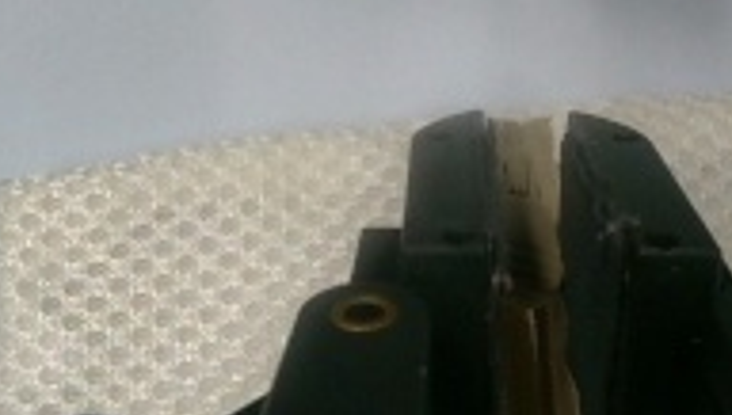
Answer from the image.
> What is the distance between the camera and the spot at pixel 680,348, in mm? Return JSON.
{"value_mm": 70}
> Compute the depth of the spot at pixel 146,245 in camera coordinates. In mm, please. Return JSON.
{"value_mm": 136}
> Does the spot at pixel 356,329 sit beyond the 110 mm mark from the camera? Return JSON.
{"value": false}
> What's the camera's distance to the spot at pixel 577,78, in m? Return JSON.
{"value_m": 0.142}
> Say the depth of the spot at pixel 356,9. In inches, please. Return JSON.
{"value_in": 5.9}
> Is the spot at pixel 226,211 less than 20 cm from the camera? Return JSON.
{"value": true}
